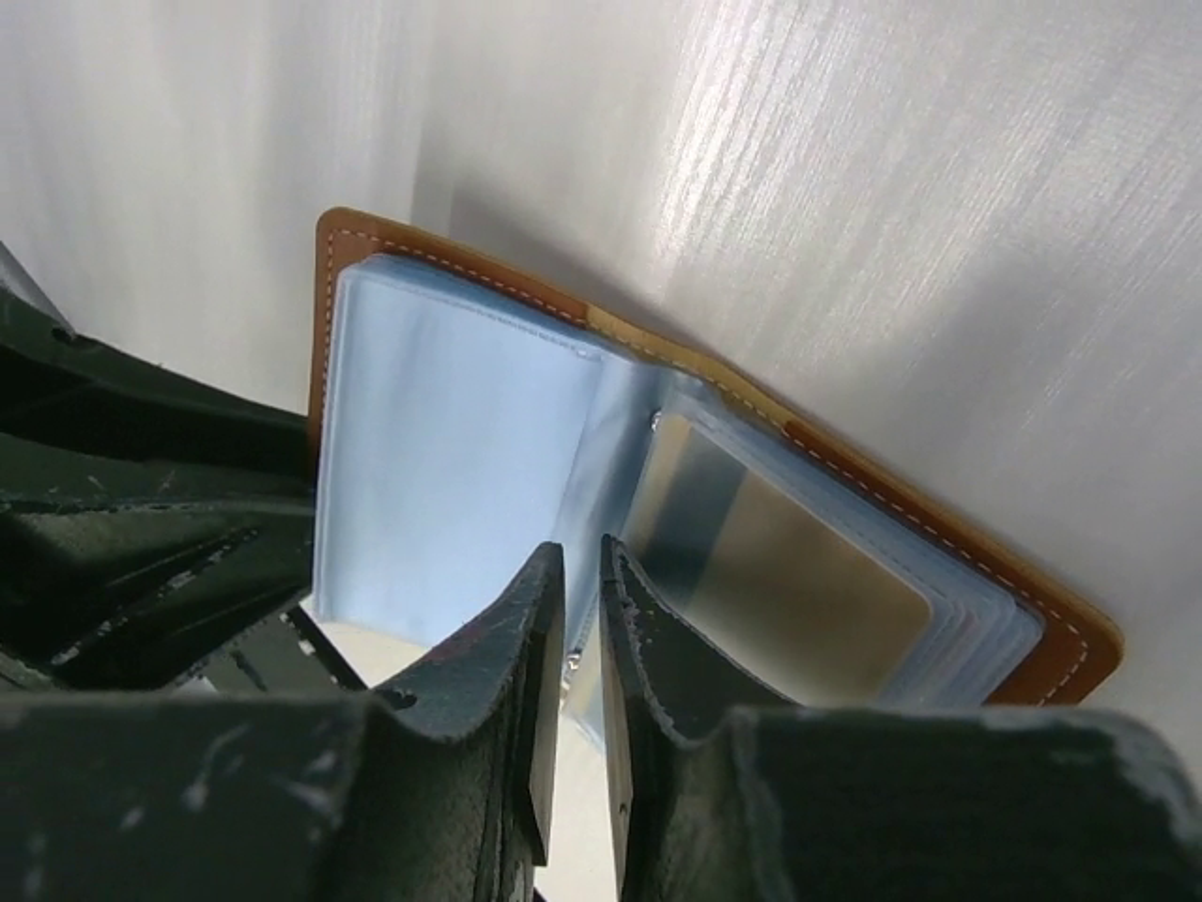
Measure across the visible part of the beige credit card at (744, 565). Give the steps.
Physical size ≈ 5.3 cm
Edge pixels: (640, 487), (890, 673)
Apparent size = √((890 - 640)² + (673 - 487)²) = 312 px
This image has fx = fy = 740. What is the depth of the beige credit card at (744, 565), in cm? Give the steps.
Depth = focal length × physical size / apparent size = 740 × 5.3 / 312 = 12.6 cm
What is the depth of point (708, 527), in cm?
13.2
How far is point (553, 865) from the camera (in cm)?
22.9
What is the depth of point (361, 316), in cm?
14.3
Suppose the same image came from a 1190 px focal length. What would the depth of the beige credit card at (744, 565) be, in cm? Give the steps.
Depth = focal length × physical size / apparent size = 1190 × 5.3 / 312 = 20.2 cm
